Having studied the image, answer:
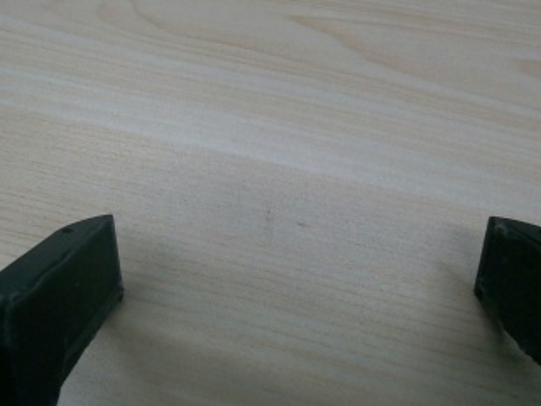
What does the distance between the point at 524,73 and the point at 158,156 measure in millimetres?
135

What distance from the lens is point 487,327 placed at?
0.096 meters

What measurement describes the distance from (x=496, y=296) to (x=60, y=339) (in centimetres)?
8.8

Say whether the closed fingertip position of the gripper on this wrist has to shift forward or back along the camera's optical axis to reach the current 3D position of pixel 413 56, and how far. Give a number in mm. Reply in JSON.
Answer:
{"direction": "forward", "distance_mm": 26}

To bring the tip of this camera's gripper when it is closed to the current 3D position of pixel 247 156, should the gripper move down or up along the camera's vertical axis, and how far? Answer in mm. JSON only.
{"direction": "up", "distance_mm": 21}

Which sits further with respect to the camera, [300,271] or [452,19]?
[452,19]

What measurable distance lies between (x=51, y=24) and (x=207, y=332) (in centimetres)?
13.6

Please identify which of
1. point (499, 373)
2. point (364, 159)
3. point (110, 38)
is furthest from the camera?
point (110, 38)

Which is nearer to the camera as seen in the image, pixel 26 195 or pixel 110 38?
pixel 26 195

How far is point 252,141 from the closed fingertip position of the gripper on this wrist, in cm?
3.0

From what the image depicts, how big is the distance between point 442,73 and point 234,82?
0.076 meters

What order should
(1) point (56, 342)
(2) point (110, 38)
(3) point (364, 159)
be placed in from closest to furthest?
(1) point (56, 342) → (3) point (364, 159) → (2) point (110, 38)

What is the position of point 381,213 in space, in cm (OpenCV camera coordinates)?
(3.3, 0.3, 10.9)

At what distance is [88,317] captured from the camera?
70 mm

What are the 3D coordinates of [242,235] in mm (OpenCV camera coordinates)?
(-8, 9, 106)

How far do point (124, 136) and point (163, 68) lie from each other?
3.2cm

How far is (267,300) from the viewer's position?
98 mm

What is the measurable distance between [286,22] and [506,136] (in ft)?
0.297

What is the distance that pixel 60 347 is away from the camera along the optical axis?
0.062 meters

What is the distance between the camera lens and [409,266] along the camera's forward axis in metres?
0.103

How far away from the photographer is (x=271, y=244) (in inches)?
4.12

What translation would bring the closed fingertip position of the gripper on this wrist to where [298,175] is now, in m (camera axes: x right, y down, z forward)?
(0.002, -0.015, 0.002)

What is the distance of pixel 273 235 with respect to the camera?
0.106m

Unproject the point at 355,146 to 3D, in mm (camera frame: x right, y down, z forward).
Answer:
(28, -18, 120)

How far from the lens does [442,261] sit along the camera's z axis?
0.340 feet

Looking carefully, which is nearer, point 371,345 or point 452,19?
point 371,345

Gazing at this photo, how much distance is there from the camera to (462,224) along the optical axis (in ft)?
0.356
